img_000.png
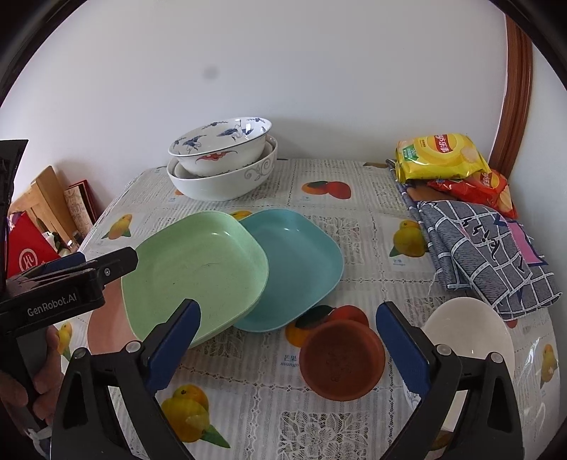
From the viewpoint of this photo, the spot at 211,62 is 313 millimeters away.
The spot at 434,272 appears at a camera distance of 235 millimeters.
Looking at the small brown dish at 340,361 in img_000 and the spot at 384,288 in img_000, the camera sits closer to the small brown dish at 340,361 in img_000.
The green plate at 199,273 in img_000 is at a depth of 215 millimeters.
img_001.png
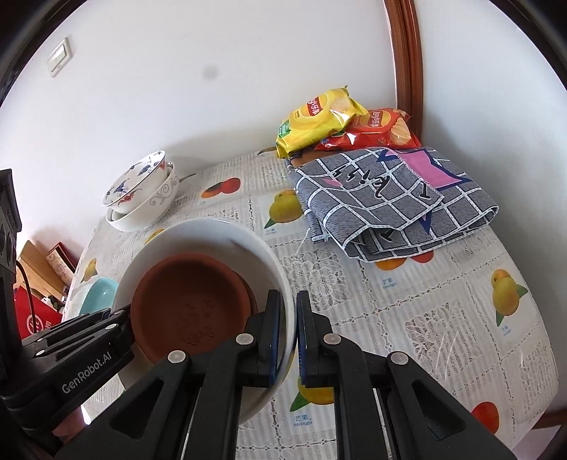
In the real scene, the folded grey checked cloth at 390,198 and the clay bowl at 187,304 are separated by 263 millimeters, point to point.
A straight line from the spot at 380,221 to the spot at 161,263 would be 214 millimeters long.
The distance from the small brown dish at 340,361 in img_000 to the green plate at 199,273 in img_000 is 164 millimeters.
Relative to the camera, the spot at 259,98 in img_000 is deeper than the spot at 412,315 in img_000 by 173 millimeters.
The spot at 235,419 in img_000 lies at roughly 143 millimeters from the camera.
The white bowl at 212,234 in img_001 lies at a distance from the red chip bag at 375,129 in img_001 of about 351 millimeters.
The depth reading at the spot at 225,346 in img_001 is 73 millimeters.
